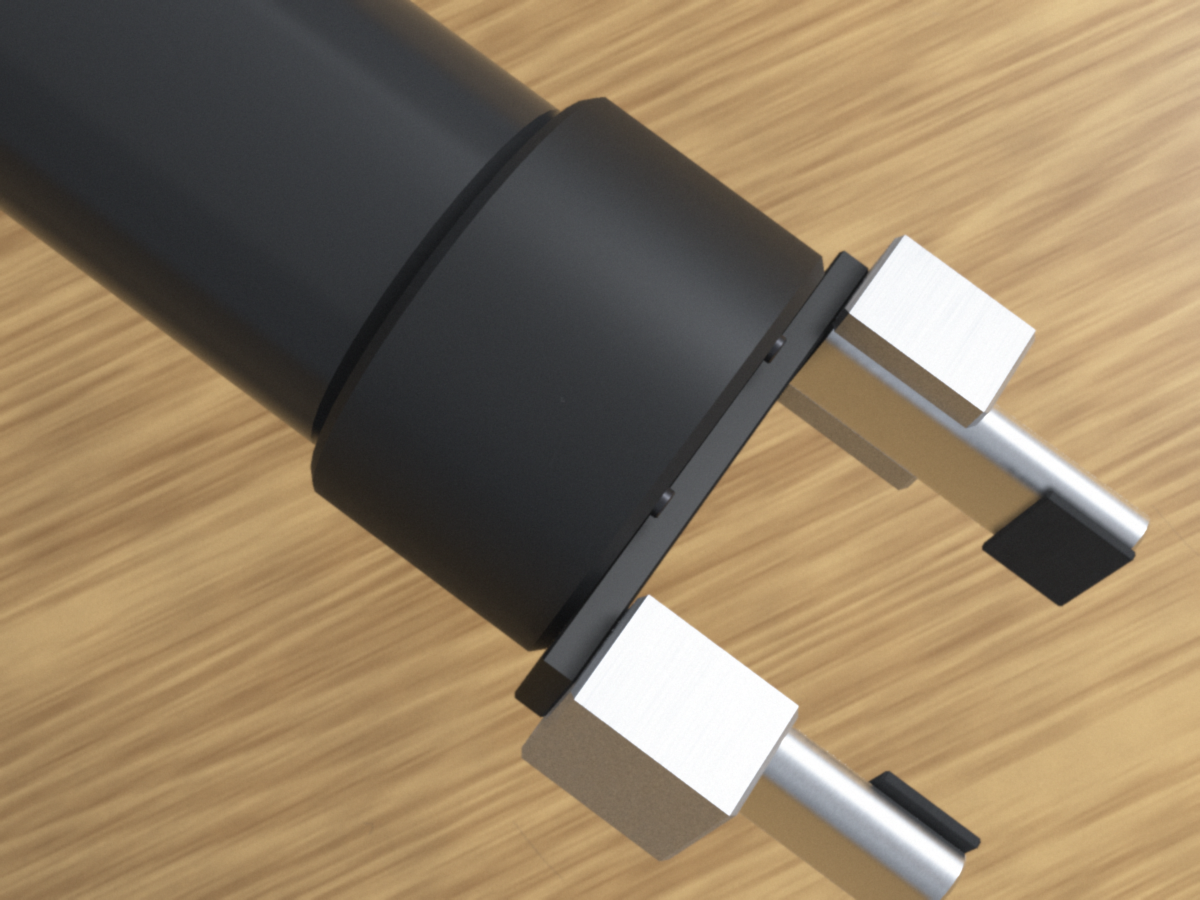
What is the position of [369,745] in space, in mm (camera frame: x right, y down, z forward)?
(-65, 84, 495)

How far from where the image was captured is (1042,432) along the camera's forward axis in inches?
20.01

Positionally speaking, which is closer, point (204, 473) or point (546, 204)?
point (546, 204)

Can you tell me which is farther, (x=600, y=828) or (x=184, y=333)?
(x=600, y=828)

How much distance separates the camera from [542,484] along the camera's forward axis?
0.24 m

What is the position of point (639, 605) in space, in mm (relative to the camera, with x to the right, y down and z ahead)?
(6, 22, 250)

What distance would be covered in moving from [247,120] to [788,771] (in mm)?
122

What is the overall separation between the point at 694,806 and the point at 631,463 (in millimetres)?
49

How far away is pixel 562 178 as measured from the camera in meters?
0.25

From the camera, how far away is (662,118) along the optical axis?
0.52 m

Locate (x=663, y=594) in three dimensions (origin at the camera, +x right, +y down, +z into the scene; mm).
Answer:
(18, 41, 502)

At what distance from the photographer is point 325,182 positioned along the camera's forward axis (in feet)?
0.82

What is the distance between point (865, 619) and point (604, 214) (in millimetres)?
275

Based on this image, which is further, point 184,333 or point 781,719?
point 184,333

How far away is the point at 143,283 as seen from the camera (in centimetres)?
26.5

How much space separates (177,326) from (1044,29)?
0.34 metres

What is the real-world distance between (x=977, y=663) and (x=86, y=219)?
0.32m

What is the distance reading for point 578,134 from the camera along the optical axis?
25.5 cm

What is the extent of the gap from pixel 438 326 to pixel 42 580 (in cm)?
29.9

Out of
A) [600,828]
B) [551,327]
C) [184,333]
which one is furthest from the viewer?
[600,828]

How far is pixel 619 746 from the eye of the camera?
24.5 centimetres

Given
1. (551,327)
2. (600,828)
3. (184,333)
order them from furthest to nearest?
(600,828) → (184,333) → (551,327)

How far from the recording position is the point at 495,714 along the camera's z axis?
19.55 inches
